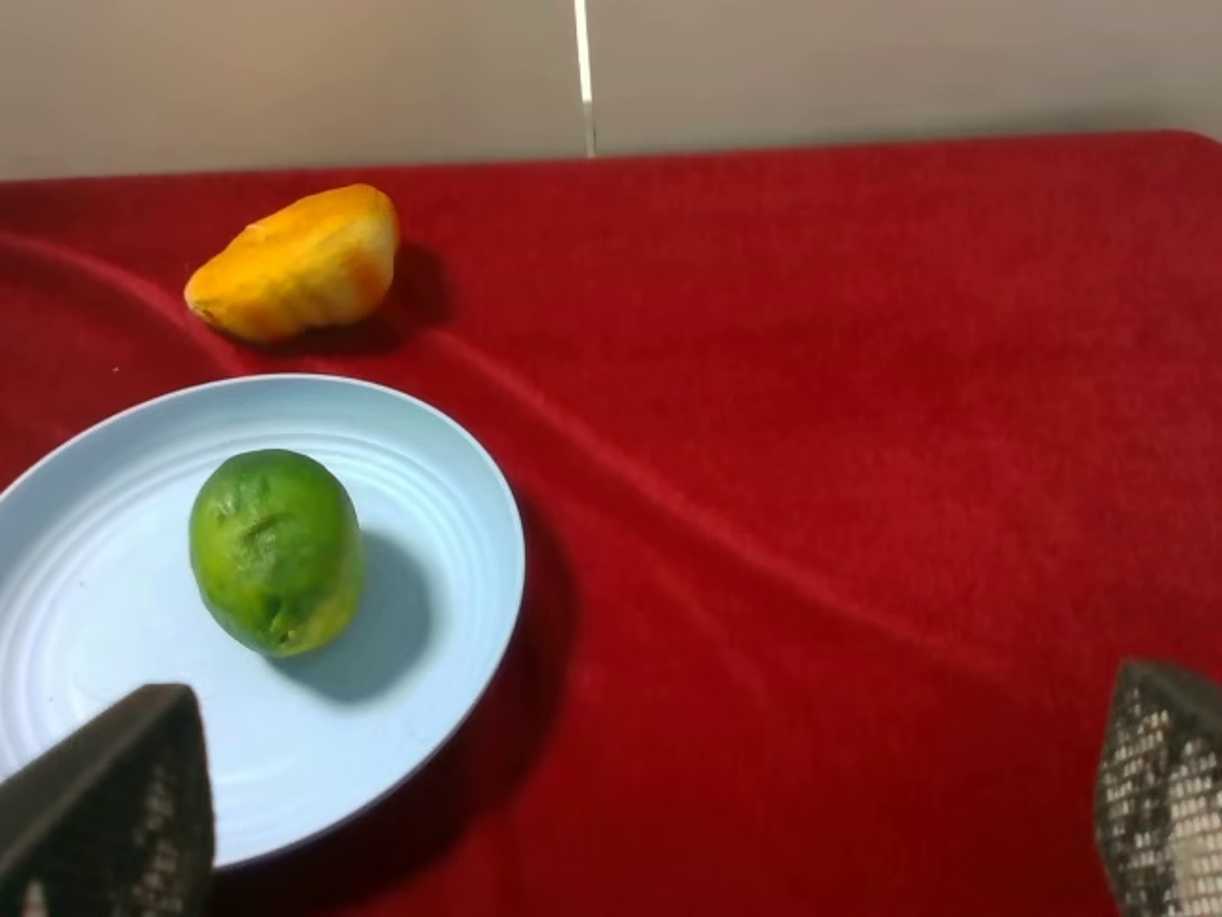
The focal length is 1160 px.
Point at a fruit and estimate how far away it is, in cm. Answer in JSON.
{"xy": [277, 554], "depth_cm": 40.0}
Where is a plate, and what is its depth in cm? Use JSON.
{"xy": [312, 734], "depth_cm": 41.5}
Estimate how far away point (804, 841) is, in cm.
38.6
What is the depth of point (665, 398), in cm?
53.3
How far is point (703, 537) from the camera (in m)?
0.48
